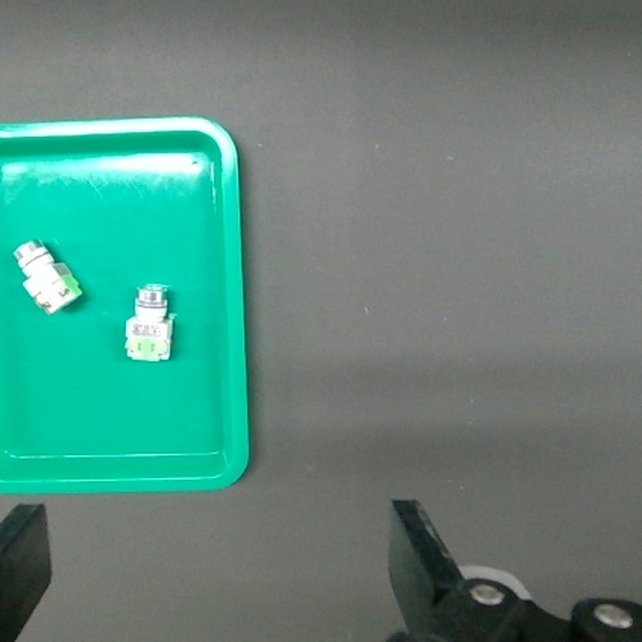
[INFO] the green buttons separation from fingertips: 370 millimeters.
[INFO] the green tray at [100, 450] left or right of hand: Left.
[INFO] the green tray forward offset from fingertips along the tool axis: 395 millimeters.
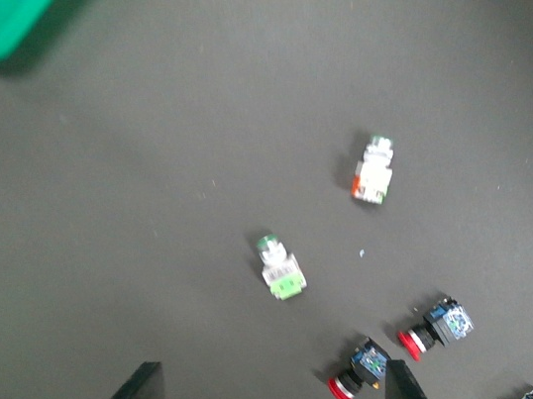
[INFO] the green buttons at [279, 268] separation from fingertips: 242 millimeters.
